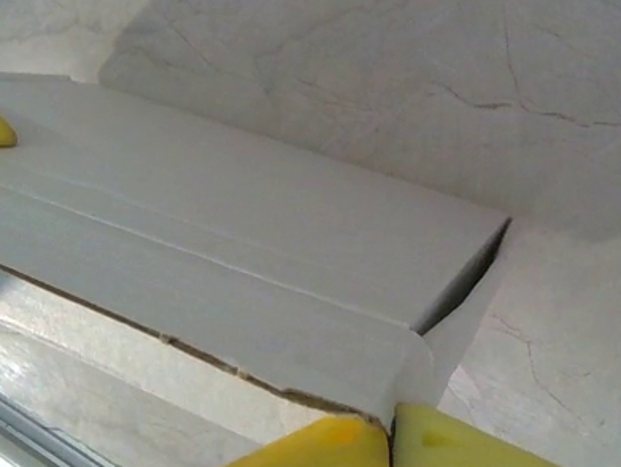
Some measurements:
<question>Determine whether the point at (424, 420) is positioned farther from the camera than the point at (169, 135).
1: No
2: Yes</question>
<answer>1</answer>
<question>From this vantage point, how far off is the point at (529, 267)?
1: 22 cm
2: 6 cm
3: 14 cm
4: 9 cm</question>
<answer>1</answer>
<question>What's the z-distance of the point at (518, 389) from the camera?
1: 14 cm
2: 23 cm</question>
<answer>2</answer>
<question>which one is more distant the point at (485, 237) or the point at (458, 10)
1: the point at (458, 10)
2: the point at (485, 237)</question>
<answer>1</answer>
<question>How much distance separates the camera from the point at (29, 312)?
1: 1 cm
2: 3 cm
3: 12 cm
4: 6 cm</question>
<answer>3</answer>
